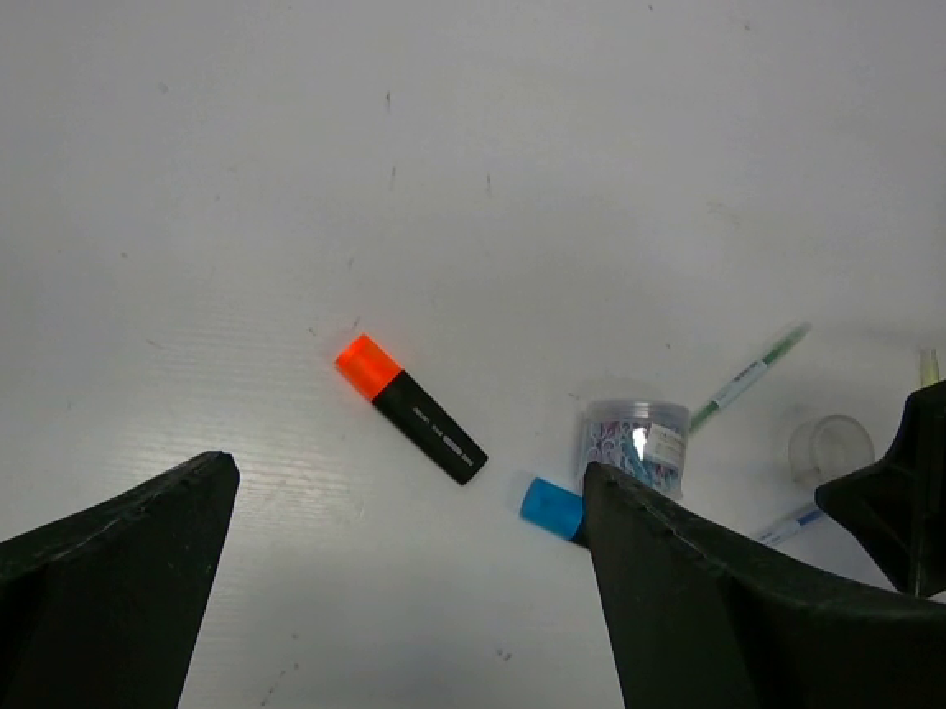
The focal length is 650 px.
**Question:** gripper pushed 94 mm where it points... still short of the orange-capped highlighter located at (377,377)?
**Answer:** Yes

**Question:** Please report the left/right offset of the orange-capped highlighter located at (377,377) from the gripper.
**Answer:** About 26 mm to the left.

